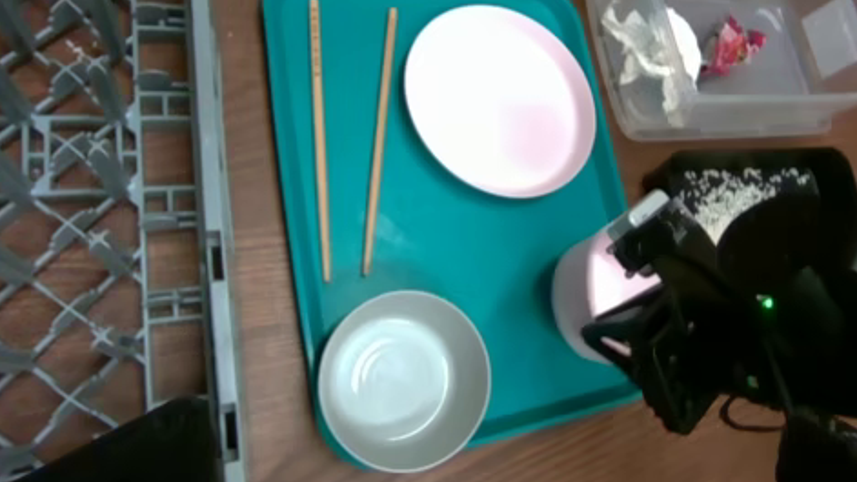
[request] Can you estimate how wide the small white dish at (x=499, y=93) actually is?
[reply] 18.5 centimeters
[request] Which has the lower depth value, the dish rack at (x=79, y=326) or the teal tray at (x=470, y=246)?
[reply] the dish rack
